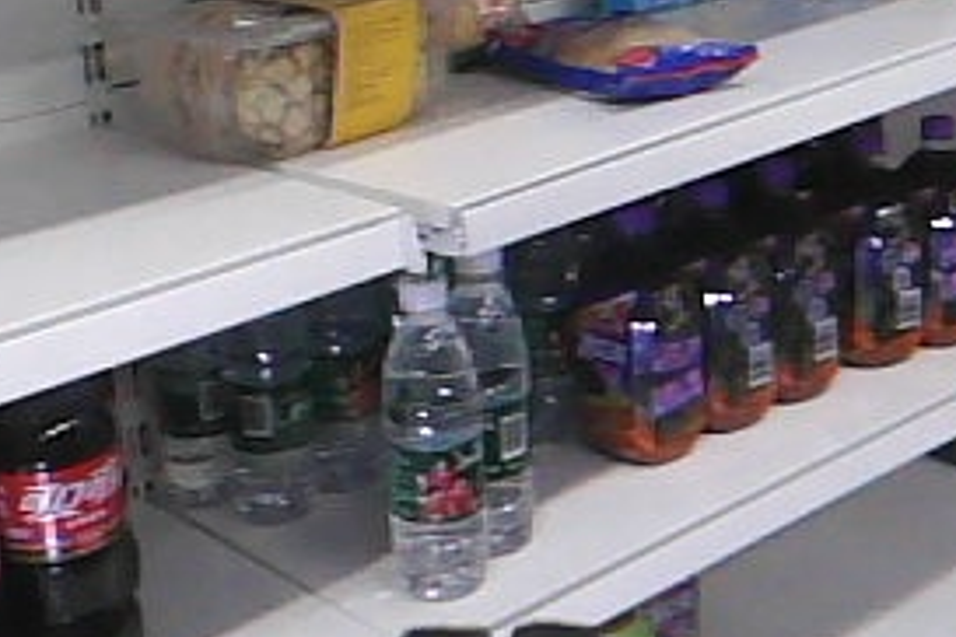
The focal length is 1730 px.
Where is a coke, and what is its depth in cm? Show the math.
Position in the image: (71, 635)
Edges: (2, 544), (132, 535)
Size in pixels = √((132 - 2)² + (544 - 535)²) = 130 px
Real size ≈ 7.7 cm
Distance = focal length · real size / size in pixels = 1730 · 7.7 / 130 = 102.5 cm
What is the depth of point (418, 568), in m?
1.16
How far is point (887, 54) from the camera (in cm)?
129.9
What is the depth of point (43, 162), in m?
1.13
